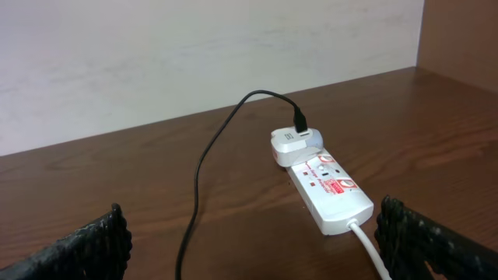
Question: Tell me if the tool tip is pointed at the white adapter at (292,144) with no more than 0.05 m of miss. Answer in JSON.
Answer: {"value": false}

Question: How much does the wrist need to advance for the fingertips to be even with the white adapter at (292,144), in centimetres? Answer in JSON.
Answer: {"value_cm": 25}

